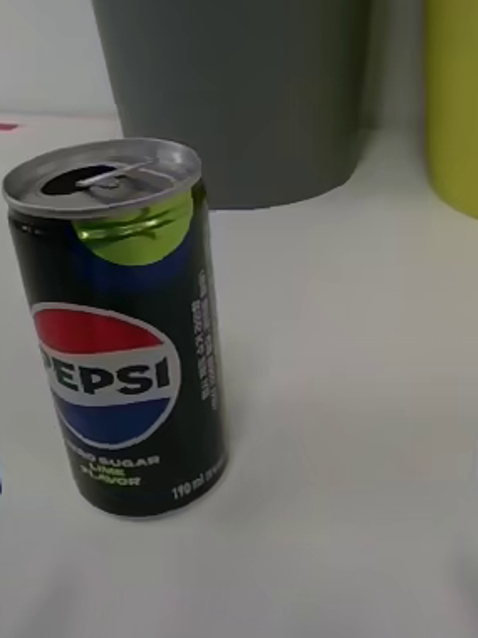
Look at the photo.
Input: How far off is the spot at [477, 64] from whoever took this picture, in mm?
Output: 323 millimeters
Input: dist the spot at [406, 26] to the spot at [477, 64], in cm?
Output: 17.7 centimeters
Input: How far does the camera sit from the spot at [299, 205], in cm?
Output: 40.1 centimeters
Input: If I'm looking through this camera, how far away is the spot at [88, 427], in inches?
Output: 7.3 inches
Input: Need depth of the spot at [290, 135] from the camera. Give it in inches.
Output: 14.9 inches
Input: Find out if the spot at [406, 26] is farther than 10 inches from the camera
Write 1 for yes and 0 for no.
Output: 1
